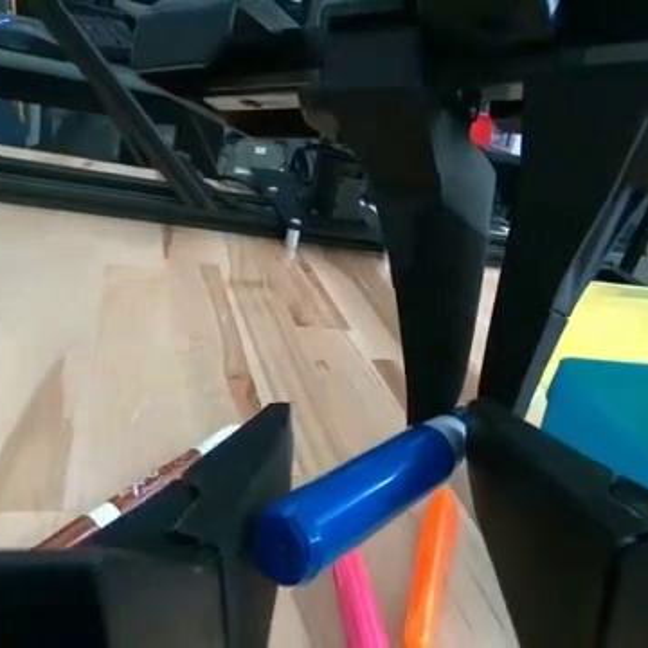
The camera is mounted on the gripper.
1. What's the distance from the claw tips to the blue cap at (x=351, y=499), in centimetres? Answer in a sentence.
The separation between the fingertips and the blue cap at (x=351, y=499) measures 3.0 centimetres.
